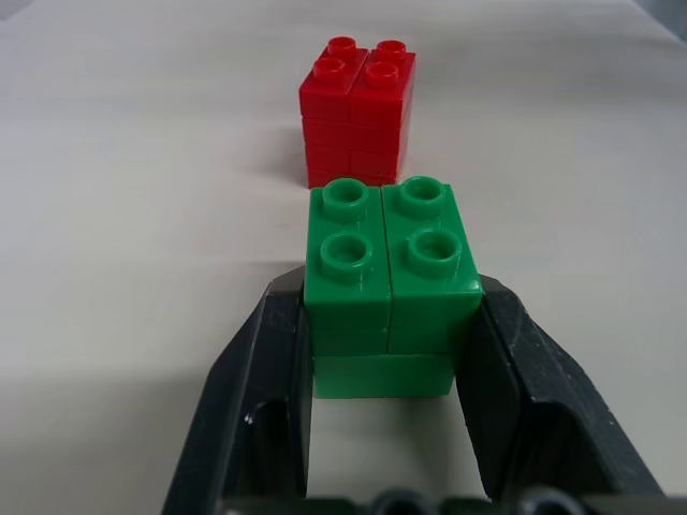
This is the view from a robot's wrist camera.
### how wide the green cube at (x=435, y=279) is, in centimeters?
1.5 centimeters

### Estimate the actual length of the green cube at (x=435, y=279).
(A) 3.6 centimeters
(B) 2.0 centimeters
A

